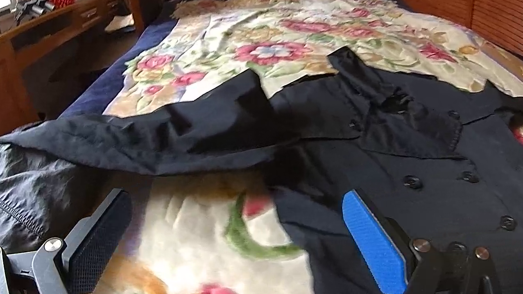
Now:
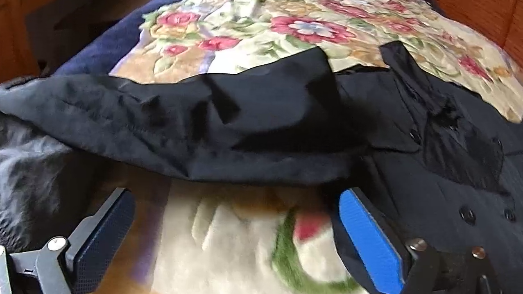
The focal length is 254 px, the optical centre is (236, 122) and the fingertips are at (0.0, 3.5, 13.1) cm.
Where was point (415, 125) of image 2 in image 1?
[357, 115]
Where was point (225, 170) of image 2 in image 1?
[181, 166]
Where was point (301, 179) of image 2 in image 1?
[233, 166]
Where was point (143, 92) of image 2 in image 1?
[124, 122]
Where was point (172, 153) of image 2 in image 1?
[145, 160]
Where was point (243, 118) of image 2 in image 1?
[192, 130]
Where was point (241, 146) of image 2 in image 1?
[193, 150]
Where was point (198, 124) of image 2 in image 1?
[163, 139]
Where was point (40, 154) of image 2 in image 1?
[54, 171]
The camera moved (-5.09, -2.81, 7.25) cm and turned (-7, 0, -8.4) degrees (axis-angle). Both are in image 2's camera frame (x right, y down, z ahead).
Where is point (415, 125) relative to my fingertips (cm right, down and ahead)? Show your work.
Match in image 1: (357, 115)
Lens distortion: too large to triangulate
Depth by eye ≈ 26.5 cm
Right of the camera ≈ 22.7 cm
Down from the camera ≈ 0.4 cm
Offset = (right, down, depth) − fingertips = (22.7, 0.4, 26.5) − (0.0, 3.5, 13.1) = (22.7, -3.1, 13.4) cm
Between the fingers? no
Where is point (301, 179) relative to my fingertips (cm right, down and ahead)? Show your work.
Match in image 1: (233, 166)
Lens distortion: small
Corrected for the turn = (233, 166) rotated by (7, 0, 8.4) degrees = (229, 134)
Disparity in x = 229 − 301 = -72 px
Pixels from centre = 229 − 236 = -7 px
Depth = (focal length × move right − pixels from centre × move ahead) / disparity = (254 × (-5.09) − (-7) × 7.25) / (-72) = (-1292.86 − (-50.75)) / (-72) = -1242.11 / (-72) = 17.3 cm
Right of the camera ≈ 4.5 cm
Down from the camera ≈ 4.0 cm
Offset = (right, down, depth) − fingertips = (4.5, 4.0, 17.3) − (0.0, 3.5, 13.1) = (4.5, 0.5, 4.2) cm
Between the fingers? no
